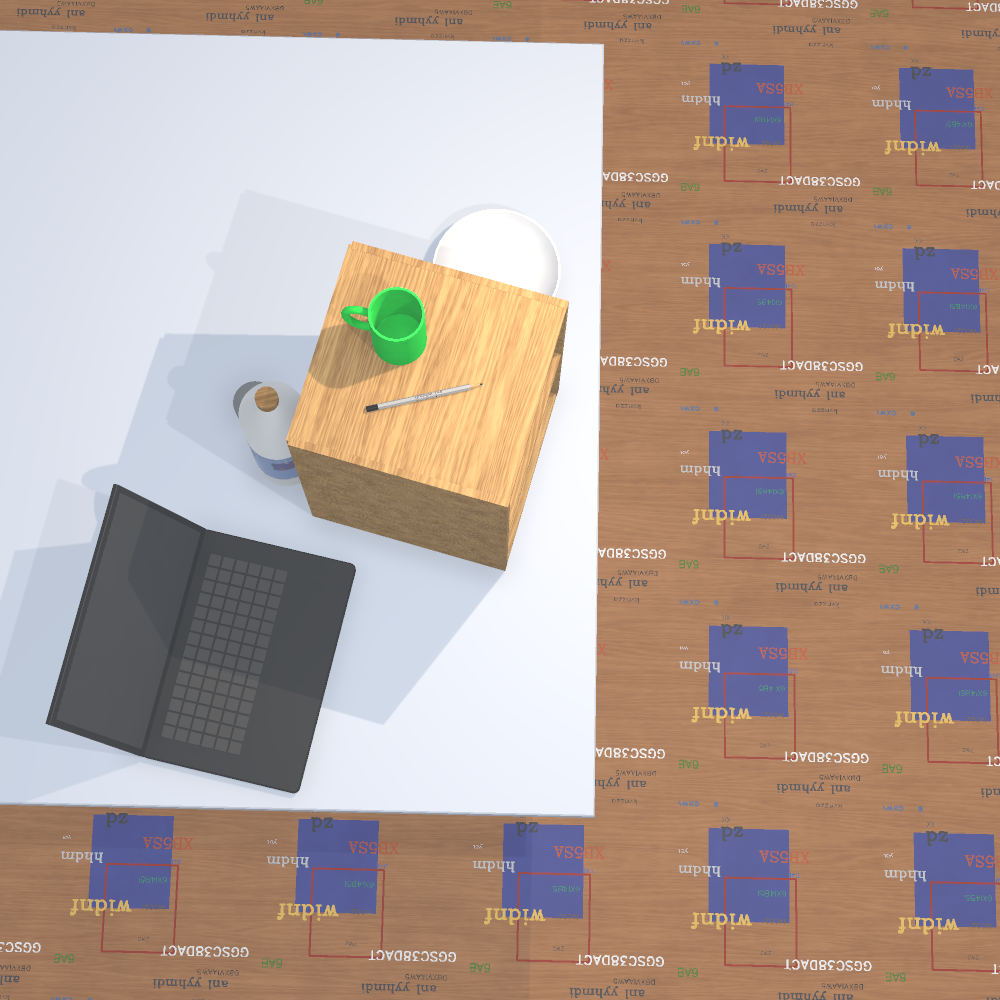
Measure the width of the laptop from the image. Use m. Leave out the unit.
0.37
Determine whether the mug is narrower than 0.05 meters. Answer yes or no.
no
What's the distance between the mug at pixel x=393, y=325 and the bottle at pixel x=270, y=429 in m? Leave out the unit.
0.24
